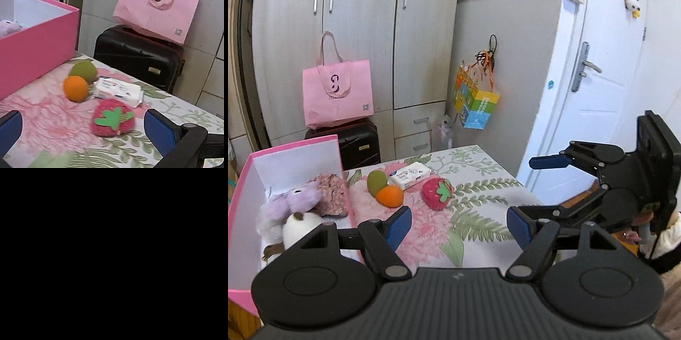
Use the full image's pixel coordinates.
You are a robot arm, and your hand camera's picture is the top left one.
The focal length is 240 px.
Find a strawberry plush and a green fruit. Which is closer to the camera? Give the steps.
Strawberry plush: at (112, 118), depth ≈ 32.7 cm
Green fruit: at (84, 70), depth ≈ 43.0 cm
Depths: 32.7 < 43.0
Answer: strawberry plush
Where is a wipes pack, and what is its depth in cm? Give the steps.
Location: (119, 89)
Endpoints: (93, 84), (142, 98)
Apparent size = √((142 - 93)² + (98 - 84)²) = 51 px
Actual size ≈ 8.9 cm
Depth = focal length · actual size / apparent size = 240 · 8.9 / 51 = 41.9 cm
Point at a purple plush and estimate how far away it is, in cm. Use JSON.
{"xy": [0, 27], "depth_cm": 41.7}
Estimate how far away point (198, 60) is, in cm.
101.5
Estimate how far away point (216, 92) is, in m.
1.021
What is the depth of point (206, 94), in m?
1.052
